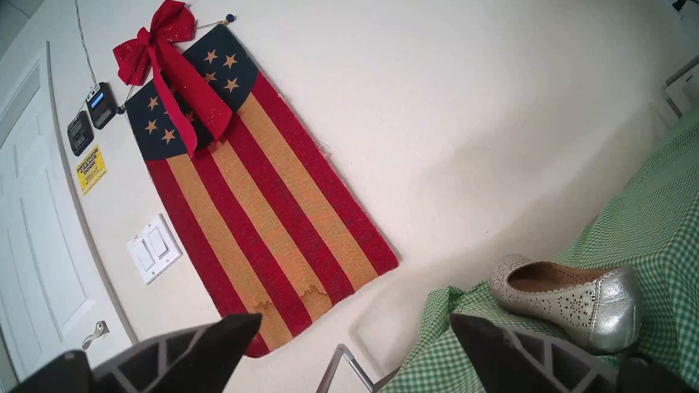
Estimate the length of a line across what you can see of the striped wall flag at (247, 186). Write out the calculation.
Real span ≈ 33.3 cm
Edges: (179, 235), (313, 141)
Span in the image = √((313 − 179)² + (235 − 141)²) = 164 px
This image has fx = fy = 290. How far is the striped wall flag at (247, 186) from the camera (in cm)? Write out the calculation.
Distance from the camera = focal length × real span / span in the image = 290 × 33.3 / 164 = 58.9 cm
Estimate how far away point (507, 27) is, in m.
0.55
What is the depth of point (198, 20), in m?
0.66
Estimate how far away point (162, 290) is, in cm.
58.8
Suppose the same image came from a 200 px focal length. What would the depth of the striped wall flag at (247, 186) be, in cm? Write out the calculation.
Distance from the camera = focal length × real span / span in the image = 200 × 33.3 / 164 = 40.6 cm
